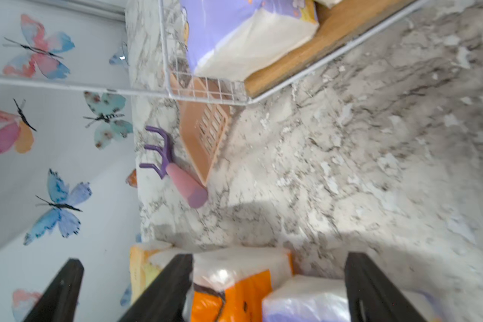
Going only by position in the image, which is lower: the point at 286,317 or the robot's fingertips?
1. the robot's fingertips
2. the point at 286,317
2
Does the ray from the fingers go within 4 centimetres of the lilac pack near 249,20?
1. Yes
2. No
2
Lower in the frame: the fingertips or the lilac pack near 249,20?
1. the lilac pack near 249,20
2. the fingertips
2
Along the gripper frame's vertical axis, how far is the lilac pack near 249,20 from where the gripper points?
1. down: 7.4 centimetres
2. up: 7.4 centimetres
2
